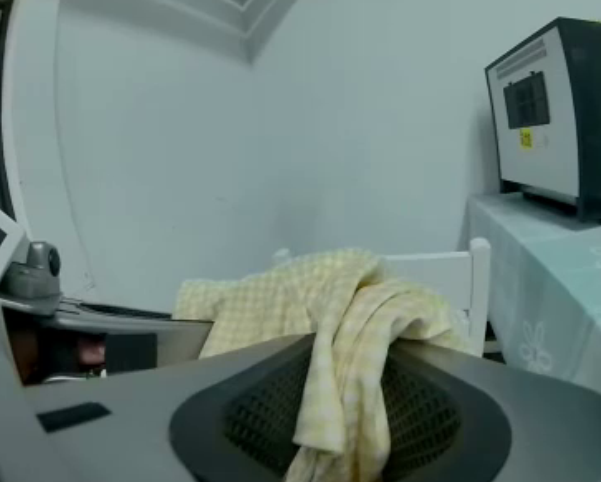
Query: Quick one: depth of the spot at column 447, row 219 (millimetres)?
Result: ~973 millimeters
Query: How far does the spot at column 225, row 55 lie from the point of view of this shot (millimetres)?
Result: ~995 millimeters
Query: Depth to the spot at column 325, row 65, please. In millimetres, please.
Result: ~972 millimeters
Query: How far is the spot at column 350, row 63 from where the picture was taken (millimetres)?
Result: ~922 millimeters
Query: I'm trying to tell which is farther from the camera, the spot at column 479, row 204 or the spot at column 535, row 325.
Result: The spot at column 479, row 204
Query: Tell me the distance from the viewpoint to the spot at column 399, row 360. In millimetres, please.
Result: ~89 millimeters
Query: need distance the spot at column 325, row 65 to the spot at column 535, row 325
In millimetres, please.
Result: ~1215 millimeters
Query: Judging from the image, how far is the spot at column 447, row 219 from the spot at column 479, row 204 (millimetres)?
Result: ~221 millimeters
